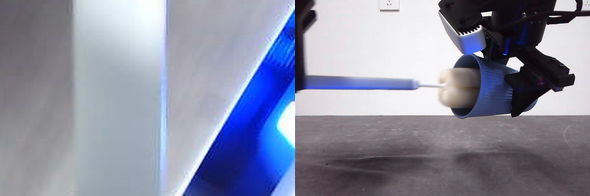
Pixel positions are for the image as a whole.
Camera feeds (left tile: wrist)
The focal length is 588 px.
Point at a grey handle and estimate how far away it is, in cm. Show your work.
Position in the image: (119, 56)
Edges: (76, 107), (166, 107)
Span in the image = 166 - 76 = 90 px
True span ~ 1.7 cm
Depth = focal length * true span / span in the image = 588 * 1.7 / 90 = 11.1 cm
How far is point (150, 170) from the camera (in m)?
0.111
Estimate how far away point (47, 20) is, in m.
0.231
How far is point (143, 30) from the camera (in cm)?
10.7
